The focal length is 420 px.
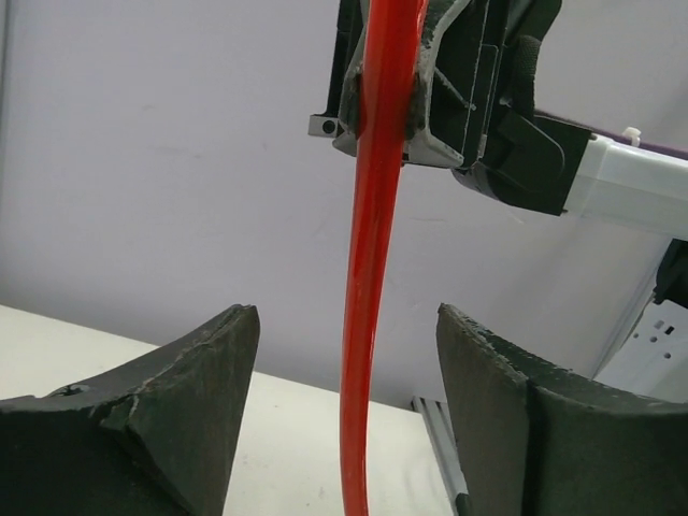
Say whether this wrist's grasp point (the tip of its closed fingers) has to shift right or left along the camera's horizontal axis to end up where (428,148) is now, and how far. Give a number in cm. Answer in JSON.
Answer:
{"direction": "right", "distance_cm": 2.7}

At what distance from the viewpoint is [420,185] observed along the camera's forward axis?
620mm

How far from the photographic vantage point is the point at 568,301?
0.69m

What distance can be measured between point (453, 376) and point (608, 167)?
0.22 m

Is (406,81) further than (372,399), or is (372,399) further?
(372,399)

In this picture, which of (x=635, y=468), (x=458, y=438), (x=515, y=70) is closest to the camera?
(x=635, y=468)

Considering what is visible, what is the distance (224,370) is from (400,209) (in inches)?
21.23

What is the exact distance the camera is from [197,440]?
0.315 feet

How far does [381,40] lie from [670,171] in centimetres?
28.3

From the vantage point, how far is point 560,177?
26.0cm

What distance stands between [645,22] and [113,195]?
0.78 metres

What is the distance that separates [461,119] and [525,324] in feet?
2.01

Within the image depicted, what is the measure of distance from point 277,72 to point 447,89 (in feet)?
1.56

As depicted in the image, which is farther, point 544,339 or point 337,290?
point 544,339

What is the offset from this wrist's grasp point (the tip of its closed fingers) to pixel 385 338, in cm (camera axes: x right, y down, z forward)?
(6.8, 10.7, 54.9)

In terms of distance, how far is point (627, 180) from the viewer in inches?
10.86

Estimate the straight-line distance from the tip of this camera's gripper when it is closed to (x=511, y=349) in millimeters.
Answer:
64

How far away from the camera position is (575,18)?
0.56m

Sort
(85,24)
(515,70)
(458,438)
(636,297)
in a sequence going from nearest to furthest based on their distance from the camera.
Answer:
(458,438), (515,70), (85,24), (636,297)

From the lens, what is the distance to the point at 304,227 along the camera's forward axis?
635 mm

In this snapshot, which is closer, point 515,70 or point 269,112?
point 515,70

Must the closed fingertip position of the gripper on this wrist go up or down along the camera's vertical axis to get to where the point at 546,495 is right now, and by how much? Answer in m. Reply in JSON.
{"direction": "down", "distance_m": 0.021}

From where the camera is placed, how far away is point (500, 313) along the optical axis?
0.69m

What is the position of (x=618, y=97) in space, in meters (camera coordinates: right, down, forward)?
(0.389, -0.234, 0.592)

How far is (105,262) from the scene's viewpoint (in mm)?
640

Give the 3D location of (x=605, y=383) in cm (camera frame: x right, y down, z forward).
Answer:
(25.0, 11.6, 39.9)

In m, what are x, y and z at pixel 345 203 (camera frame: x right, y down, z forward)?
(0.002, -0.087, 0.626)
